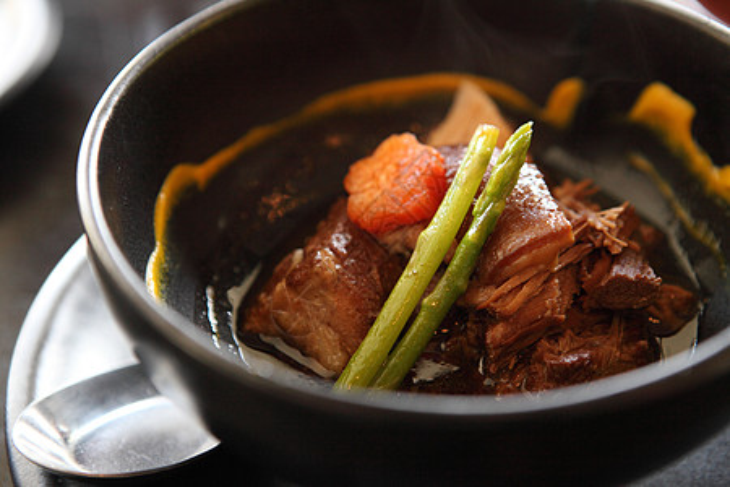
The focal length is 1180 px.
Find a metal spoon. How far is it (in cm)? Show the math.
Location: (109, 429)
Opposite edges: (13, 429), (216, 439)
Size in pixels = √((216 - 13)² + (439 - 429)²) = 203 px
Actual size ≈ 4.6 cm
Depth = focal length · actual size / size in pixels = 1180 · 4.6 / 203 = 26.7 cm
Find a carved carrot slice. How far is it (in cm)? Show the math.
Location: (396, 185)
Opposite edges: (351, 218), (438, 153)
Size in pixels = √((438 - 351)² + (218 - 153)²) = 109 px
Actual size ≈ 2.7 cm
Depth = focal length · actual size / size in pixels = 1180 · 2.7 / 109 = 29.2 cm
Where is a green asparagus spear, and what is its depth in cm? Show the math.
Location: (459, 262)
Opposite edges: (388, 388), (531, 122)
Size in pixels = √((531 - 388)² + (388 - 122)²) = 302 px
Actual size ≈ 6.9 cm
Depth = focal length · actual size / size in pixels = 1180 · 6.9 / 302 = 27.0 cm
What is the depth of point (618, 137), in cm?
33.0
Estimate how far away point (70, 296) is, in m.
0.298
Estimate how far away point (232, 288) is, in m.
0.303
